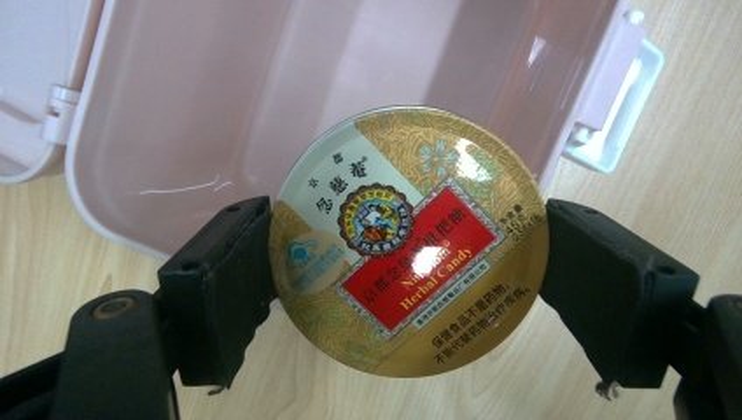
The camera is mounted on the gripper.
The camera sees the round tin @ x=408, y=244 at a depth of 8.7 cm.
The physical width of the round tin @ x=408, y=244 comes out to 6.6 cm.
